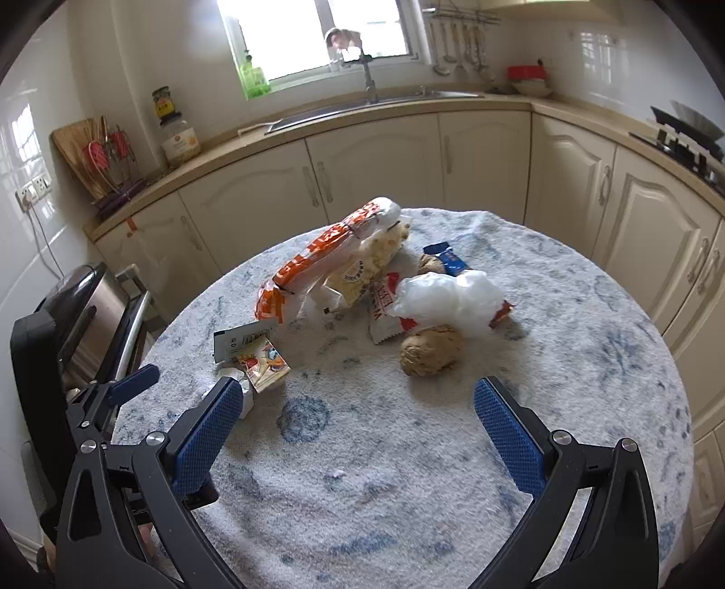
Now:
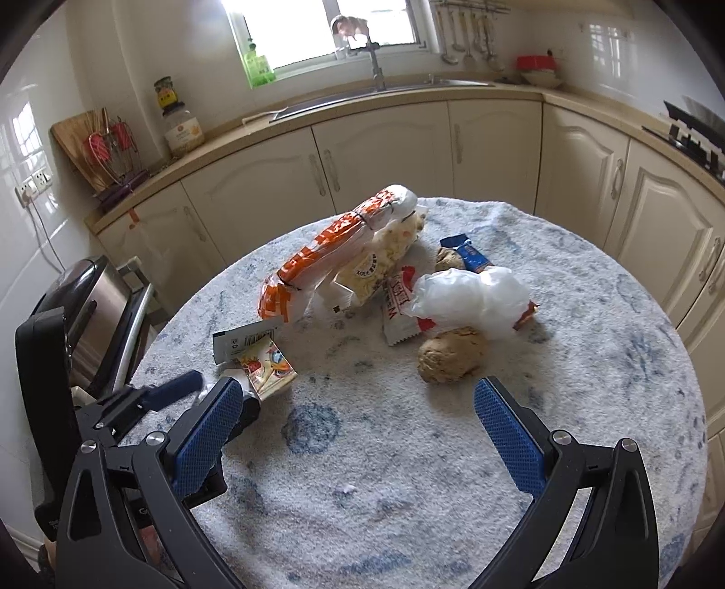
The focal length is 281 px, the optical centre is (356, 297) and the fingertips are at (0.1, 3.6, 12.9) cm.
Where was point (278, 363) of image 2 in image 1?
[273, 360]
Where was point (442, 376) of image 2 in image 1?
[422, 370]
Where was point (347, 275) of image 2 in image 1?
[336, 280]
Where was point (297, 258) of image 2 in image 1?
[291, 264]
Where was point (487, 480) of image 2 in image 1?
[466, 465]
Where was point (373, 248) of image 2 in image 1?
[360, 255]
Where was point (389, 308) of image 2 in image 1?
[375, 310]
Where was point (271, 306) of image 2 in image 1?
[267, 308]
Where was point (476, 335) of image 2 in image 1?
[452, 332]
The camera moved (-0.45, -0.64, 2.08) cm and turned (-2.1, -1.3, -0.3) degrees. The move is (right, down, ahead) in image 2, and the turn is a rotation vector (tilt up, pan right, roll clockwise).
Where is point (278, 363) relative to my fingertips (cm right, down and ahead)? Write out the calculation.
Same point in image 1: (273, 360)
Lens distortion: small
Without the rotation = (273, 360) rotated by (2.1, 1.3, 0.3) degrees = (280, 348)
Shift in y = 348 - 363 = -15 px
Pixels from centre = 348 - 297 = 51 px
Depth = (focal length * move down - pixels from centre * move ahead) / shift = (281 * (-0.64) - 51 * 2.08) / (-15) = (-179.84 - 106.08) / (-15) = -285.92 / (-15) = 19.1 cm
Right of the camera ~ -5.6 cm
Down from the camera ~ 4.7 cm
From the fingertips = (right, down, depth) - fingertips = (-5.6, 4.7, 19.1) - (0.1, 3.6, 12.9) = (-5.7, 1.1, 6.2) cm
If I closed now, would that point be between the fingertips? no
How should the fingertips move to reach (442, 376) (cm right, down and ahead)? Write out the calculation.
Same point in image 1: (422, 370)
Lens distortion: too large to triangulate
Depth by eye ~ 16.4 cm
Right of the camera ~ 5.4 cm
Down from the camera ~ 4.9 cm
From the fingertips = (right, down, depth) - fingertips = (5.4, 4.9, 16.4) - (0.1, 3.6, 12.9) = (5.3, 1.3, 3.5) cm
If I closed now, would that point be between the fingertips? no
